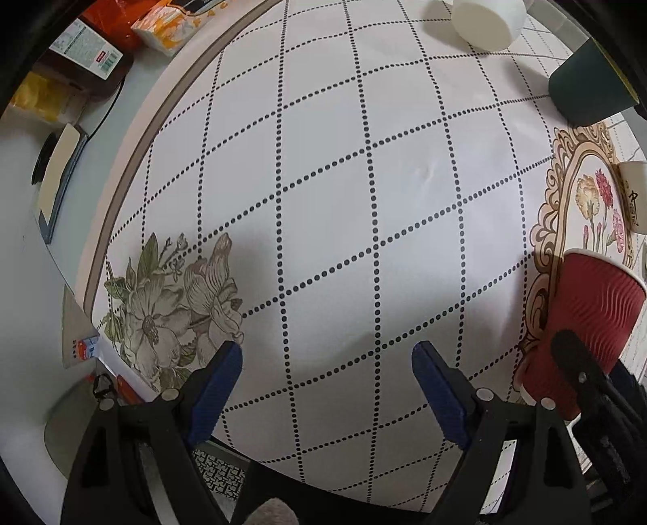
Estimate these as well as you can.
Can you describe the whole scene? A table with a rounded edge is covered in a white cloth or sheet printed with a dotted grid and flowers. White, dark green and red cups stand or lie along the top and right side, while boxes and other small items sit beyond the table's edge on the left. Black gripper fingers with dark blue pads reach in from the bottom.
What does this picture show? It shows a gripper's view of a table with a white, dotted-grid and floral cover, with several cups on its right side and one cup held near the gripper's right side.
Find the depth of the desk at (x=323, y=181). Roughly is fine. About 21 centimetres
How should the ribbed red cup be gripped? Hold it gently around its sides, since squeezing too hard could crush its wall.
